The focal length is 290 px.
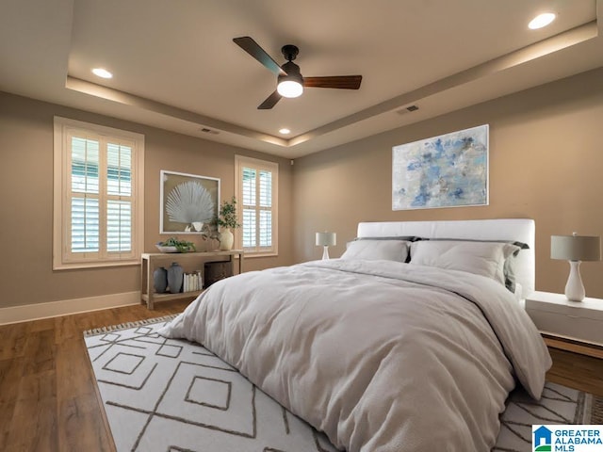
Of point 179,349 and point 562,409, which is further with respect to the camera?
point 179,349

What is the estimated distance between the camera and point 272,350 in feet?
5.54

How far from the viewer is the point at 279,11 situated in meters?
2.17

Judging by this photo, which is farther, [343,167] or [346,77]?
[343,167]

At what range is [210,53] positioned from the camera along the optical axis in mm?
2666

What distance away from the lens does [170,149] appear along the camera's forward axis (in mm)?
4340

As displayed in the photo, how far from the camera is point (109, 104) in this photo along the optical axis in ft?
11.3

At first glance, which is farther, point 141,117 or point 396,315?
point 141,117

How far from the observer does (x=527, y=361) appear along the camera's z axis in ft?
5.44

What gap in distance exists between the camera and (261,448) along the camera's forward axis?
52.7 inches

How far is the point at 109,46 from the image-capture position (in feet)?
8.42

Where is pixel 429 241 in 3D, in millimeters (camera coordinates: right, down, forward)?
(1377, 168, 3125)

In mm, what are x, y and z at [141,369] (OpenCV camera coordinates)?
(-1133, 1020, 2057)

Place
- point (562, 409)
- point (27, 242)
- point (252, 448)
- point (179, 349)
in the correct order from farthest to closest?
point (27, 242)
point (179, 349)
point (562, 409)
point (252, 448)

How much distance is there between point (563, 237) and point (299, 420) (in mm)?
2418

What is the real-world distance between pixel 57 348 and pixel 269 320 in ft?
6.79

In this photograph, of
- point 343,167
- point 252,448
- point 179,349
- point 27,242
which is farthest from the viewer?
point 343,167

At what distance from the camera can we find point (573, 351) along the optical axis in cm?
246

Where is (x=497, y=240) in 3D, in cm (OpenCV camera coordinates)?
(200, 15, 296)

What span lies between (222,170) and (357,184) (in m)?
2.25

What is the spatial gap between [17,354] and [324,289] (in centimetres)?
261

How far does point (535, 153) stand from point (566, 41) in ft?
3.29

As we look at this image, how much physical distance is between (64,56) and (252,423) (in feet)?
10.6
